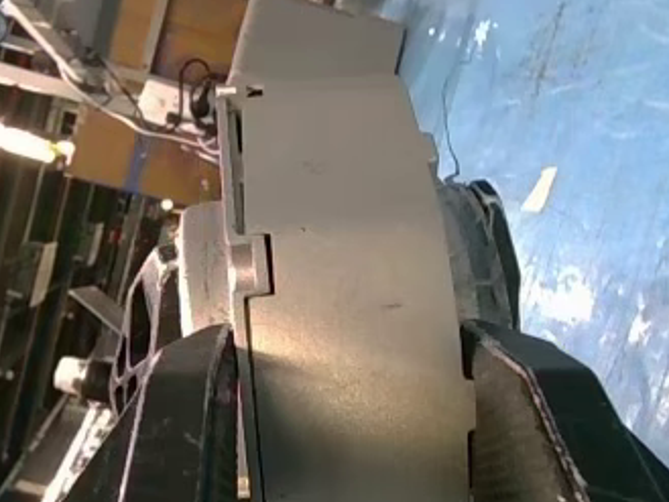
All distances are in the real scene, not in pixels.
Measured point to point, the spot at 320,431 and the spot at 303,171 are 32 millimetres apart.
Taking depth into account, the spot at 615,228 and the spot at 574,82 are 108 millimetres apart.
The Euclidean distance from the spot at 253,100 to the spot at 365,368 measures 40 millimetres.
Of the two, the spot at 303,171 and the spot at 615,228, the farther is the spot at 615,228.
Between the spot at 574,82 and the spot at 365,368, the object deeper in the scene is the spot at 574,82.
